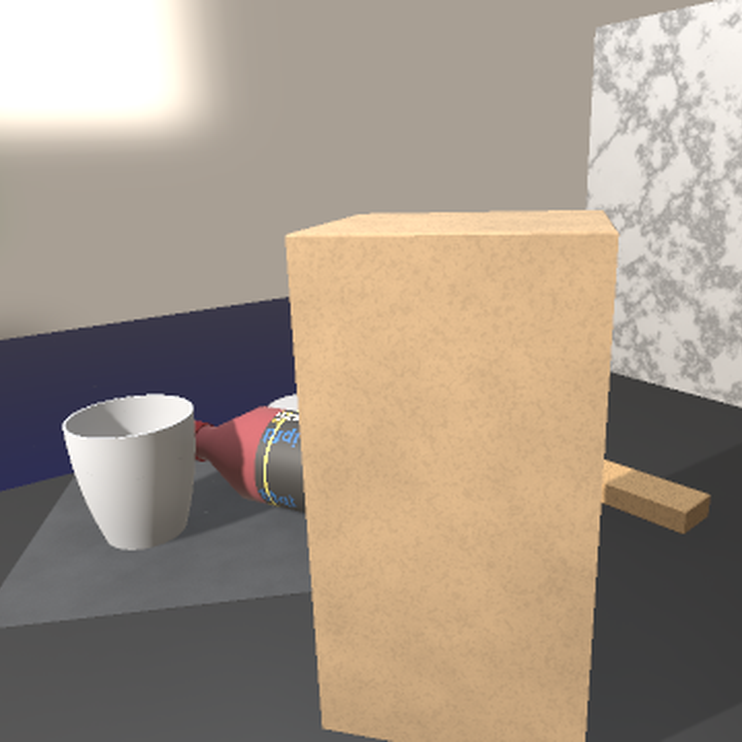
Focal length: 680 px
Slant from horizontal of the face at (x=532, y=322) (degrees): 90°
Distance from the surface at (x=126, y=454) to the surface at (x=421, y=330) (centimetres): 25.3 cm
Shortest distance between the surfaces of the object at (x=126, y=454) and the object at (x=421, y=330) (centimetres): 14.3 cm
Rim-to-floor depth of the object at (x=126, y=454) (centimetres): 7.9 cm
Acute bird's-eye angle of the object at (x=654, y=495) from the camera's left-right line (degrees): 50°
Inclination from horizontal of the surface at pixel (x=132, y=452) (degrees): 87°
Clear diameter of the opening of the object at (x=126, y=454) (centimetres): 7.8 cm
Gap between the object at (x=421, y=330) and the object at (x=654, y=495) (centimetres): 12.9 cm
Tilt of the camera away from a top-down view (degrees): 73°
